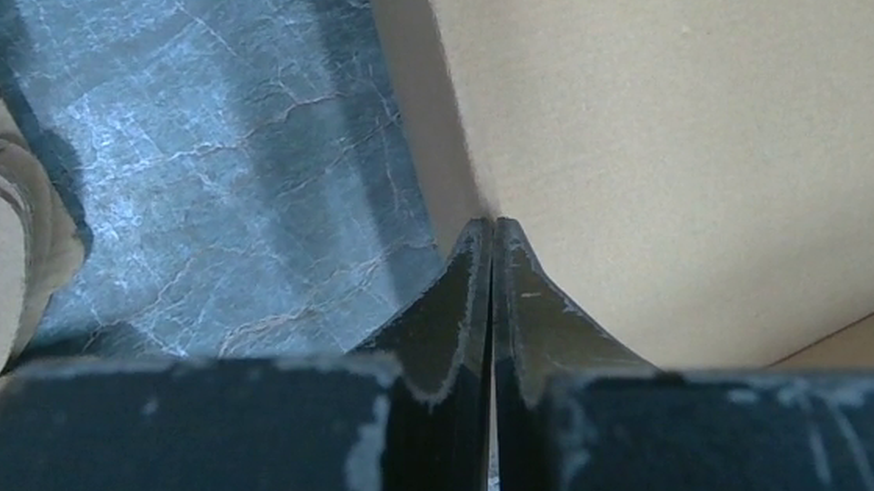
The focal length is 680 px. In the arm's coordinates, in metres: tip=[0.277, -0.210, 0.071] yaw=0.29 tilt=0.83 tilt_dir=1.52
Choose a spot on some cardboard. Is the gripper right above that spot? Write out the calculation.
Cardboard: at (760, 7)
Where the gripper would land: (437, 198)
Error right in the picture ≈ 0.120 m
Error up in the picture ≈ 0.058 m
Picture right, in the arm's axes = (cos(yaw), sin(yaw)) = (cos(0.29), sin(0.29)) = (0.958, 0.286)
Picture up, in the arm's axes = (-sin(yaw), cos(yaw)) = (-0.286, 0.958)
Move = error right * picture right + error up * picture up = 0.120 * (0.958, 0.286) + 0.058 * (-0.286, 0.958) = (0.098, 0.090) m
New position = tip + move = (0.277, -0.210) + (0.098, 0.090) = (0.375, -0.120) m
Distance to move = sqrt(0.098^2 + 0.090^2) = 0.133 m
Lined up (within 0.02 m)? 0.133 >= 0.02, so no
